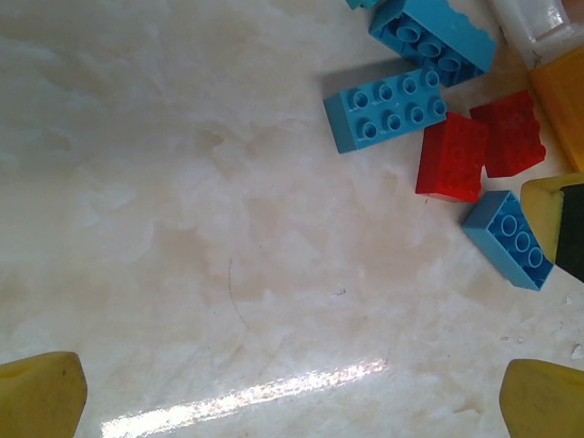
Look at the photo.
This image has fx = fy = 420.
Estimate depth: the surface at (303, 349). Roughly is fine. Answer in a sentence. The estimated depth of the surface at (303, 349) from the camera is 23 cm.
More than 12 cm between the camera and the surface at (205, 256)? Yes
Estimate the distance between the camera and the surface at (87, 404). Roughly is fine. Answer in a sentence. The picture puts the surface at (87, 404) at a depth of 19 cm.
